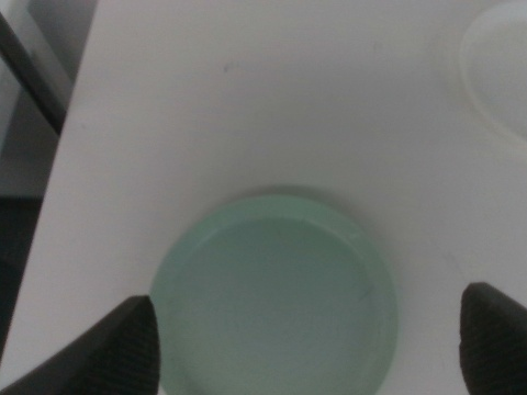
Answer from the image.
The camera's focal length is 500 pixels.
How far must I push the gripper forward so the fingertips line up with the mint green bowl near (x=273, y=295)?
9.0 in

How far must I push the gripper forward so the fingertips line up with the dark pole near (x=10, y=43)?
11.3 in

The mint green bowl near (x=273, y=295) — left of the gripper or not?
yes

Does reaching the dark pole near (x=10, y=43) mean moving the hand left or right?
left

